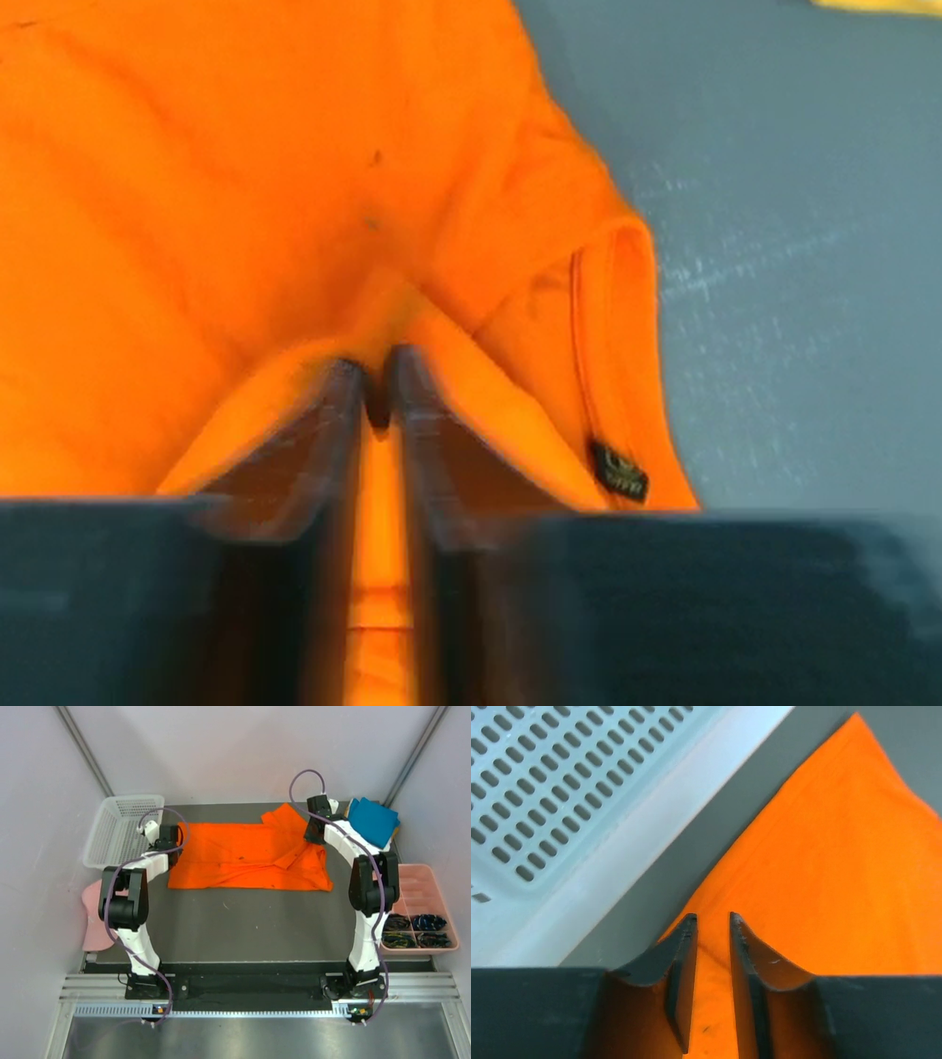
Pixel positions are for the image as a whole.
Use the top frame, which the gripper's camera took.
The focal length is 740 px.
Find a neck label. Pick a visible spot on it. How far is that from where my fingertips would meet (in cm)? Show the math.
Where the fingertips would meet: pixel (380, 360), depth ≈ 14.9 cm
Neck label: pixel (618, 469), depth ≈ 22.0 cm
Ahead = object depth - fingertip depth = 22.0 - 14.9 = 7.1 cm
Right of the fingertips ≈ 6.9 cm
Down from the fingertips ≈ 4.2 cm
Straight-line distance = √(ahead² + right² + down²) = √(7.1² + 6.9² + 4.2²) = 10.8 cm
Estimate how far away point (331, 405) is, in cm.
10.8
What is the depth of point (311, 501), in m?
0.074
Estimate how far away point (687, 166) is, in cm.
20.6
